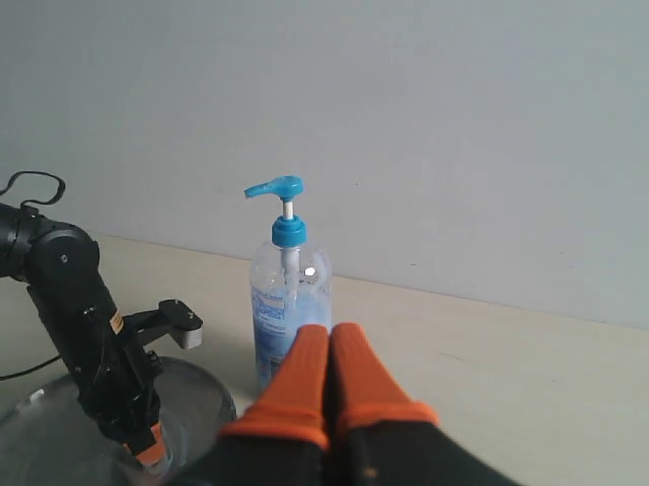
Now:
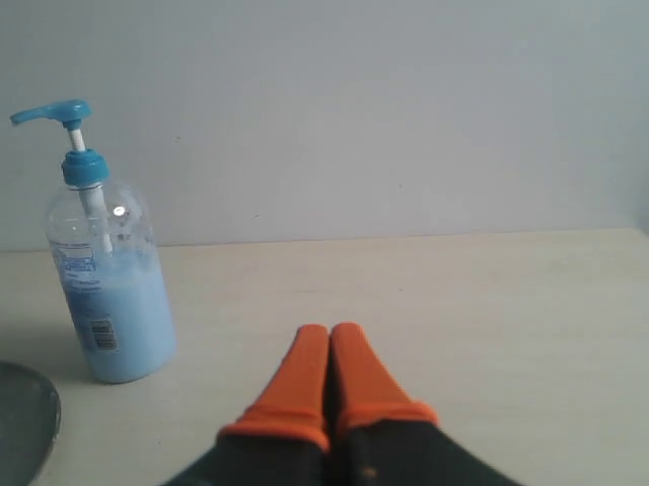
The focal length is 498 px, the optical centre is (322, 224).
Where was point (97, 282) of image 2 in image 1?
[283, 329]
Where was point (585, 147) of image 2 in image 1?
out of view
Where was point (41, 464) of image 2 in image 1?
hidden
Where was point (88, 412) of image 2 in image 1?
hidden
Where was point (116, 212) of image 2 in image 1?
[307, 272]
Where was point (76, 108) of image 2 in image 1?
[293, 187]
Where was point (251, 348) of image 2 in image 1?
hidden
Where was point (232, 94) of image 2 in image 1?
[414, 155]
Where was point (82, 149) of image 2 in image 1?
[290, 217]
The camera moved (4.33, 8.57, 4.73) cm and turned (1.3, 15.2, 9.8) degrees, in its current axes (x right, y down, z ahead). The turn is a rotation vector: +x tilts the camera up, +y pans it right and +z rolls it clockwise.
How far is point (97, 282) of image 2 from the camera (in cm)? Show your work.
Match in image 1: (283, 329)
Lens distortion: small
Without the rotation = (283, 329) rotated by (-1.3, -15.2, -9.8) degrees = (165, 364)
Shift in y = 364 − 282 = 82 px
Pixels from centre = 364 − 224 = 140 px
Depth = (focal length × move down − pixels from centre × move ahead) ÷ shift = (498 × 8.57 − 140 × 4.73) ÷ 82 = (4267.86 − 662.2) ÷ 82 = 3605.66 ÷ 82 = 44.0 cm
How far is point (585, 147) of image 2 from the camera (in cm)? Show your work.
Match in image 1: out of view, so can't triangulate
Depth ≈ 67.3 cm
